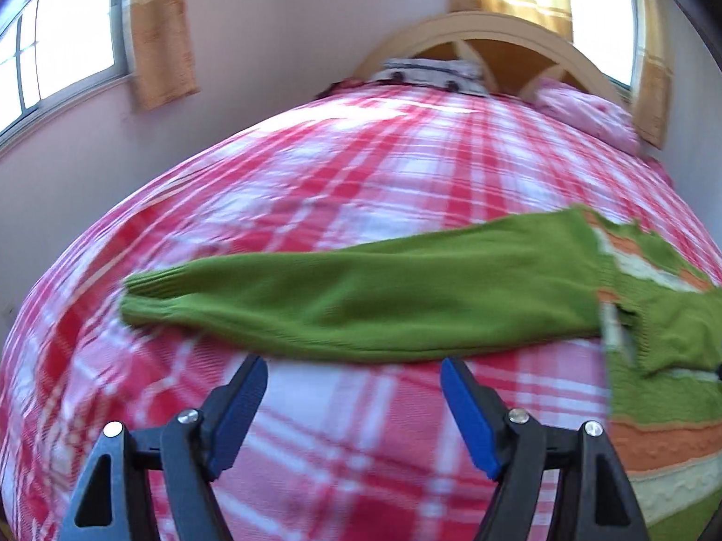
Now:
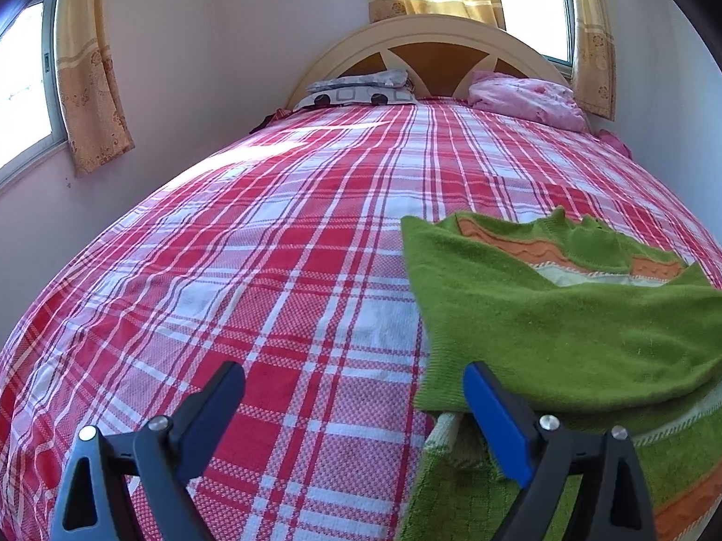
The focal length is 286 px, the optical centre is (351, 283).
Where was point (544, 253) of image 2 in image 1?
[630, 248]
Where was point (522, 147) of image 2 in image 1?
[594, 160]
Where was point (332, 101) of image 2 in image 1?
[407, 80]
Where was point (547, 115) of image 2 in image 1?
[606, 133]
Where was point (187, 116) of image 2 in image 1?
[254, 70]
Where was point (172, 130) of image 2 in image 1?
[237, 81]
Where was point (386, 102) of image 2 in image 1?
[458, 90]
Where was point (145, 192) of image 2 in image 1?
[204, 138]
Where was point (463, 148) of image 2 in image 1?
[550, 150]
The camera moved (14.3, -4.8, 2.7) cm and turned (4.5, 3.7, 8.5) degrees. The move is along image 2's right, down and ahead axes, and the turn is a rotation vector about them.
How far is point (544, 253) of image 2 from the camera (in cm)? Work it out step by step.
Same point in image 1: (630, 248)
Lens distortion: too large to triangulate
Depth ~ 22.2 cm
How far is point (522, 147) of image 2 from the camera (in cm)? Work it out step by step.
Same point in image 1: (594, 160)
Lens distortion: too large to triangulate
Depth ~ 51.5 cm
